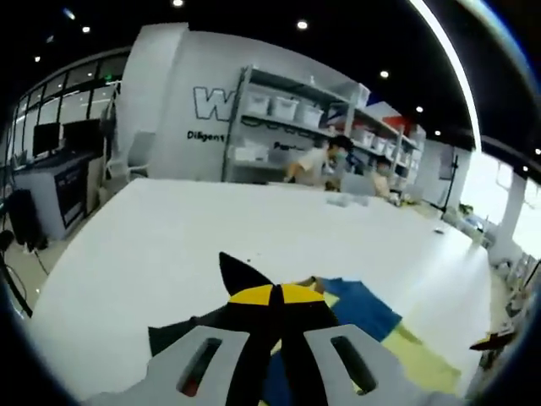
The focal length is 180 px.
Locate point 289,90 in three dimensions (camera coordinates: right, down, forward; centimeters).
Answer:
(21.7, -163.0, 223.5)

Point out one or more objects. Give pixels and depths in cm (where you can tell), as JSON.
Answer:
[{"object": "dark sleeve", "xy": [238, 272], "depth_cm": 13.3}, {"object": "blue band", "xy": [365, 309]}]

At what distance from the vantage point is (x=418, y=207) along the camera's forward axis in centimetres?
131.7

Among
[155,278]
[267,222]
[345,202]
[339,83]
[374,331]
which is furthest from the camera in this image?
[339,83]

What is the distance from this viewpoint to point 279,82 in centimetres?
197.0

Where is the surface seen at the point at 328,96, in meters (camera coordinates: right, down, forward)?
(0.754, -1.493, 2.120)

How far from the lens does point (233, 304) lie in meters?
0.079

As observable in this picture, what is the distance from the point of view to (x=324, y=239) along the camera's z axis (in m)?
0.534

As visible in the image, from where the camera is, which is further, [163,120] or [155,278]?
[163,120]

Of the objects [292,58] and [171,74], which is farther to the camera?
[292,58]

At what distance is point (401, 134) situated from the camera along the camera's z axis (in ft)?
8.766

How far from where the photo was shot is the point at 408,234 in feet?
2.286

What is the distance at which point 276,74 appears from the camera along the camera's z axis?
5.573 feet

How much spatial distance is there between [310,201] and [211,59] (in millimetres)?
2404

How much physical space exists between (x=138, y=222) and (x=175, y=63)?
2386 mm

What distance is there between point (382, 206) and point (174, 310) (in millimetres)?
1282

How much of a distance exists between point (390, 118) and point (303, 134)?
8.173 feet

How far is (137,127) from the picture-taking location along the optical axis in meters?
1.538
